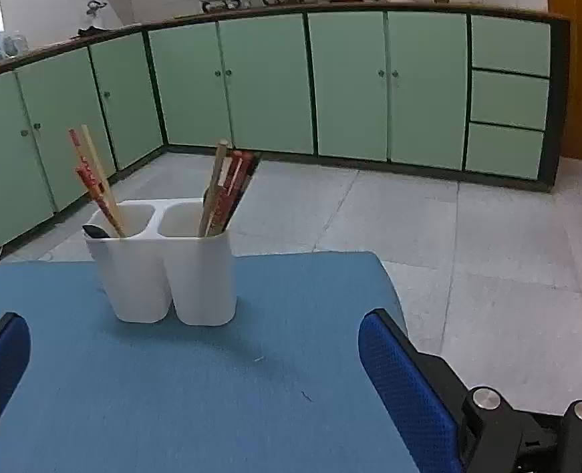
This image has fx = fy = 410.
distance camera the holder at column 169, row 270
Close to 0.39 meters.
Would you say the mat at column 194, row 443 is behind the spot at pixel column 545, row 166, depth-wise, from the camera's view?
no
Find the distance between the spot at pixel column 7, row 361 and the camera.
About 0.09 meters.
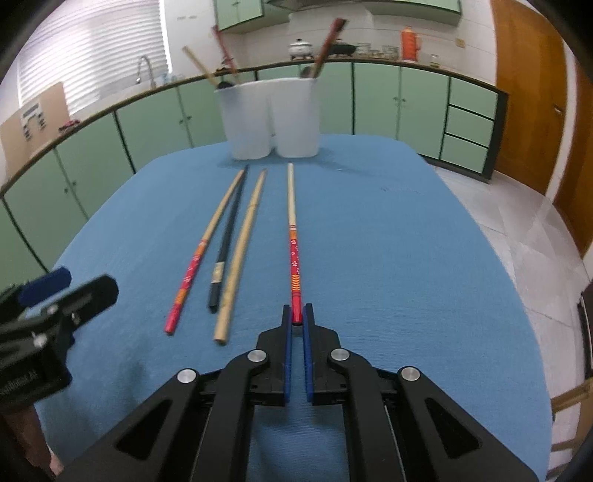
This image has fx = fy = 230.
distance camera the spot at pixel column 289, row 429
Close to 0.09 meters.
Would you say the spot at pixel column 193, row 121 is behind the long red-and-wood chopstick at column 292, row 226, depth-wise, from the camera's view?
yes
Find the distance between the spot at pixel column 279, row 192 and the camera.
About 0.25 meters.
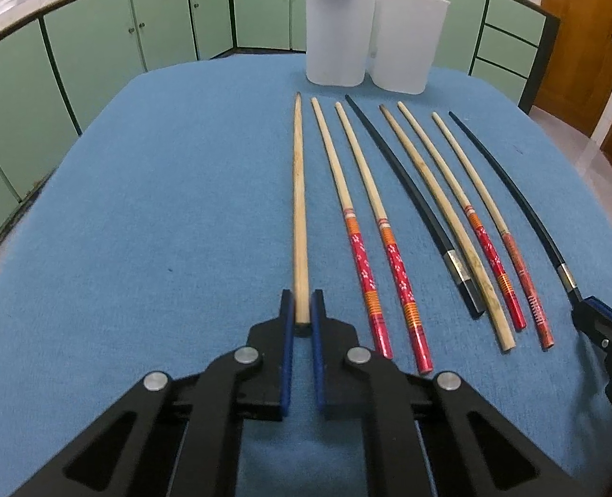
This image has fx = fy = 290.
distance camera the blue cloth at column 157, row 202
Close to 0.18 meters.
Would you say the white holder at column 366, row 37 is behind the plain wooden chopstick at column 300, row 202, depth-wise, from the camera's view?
yes
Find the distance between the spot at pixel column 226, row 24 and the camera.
About 1.56 meters.
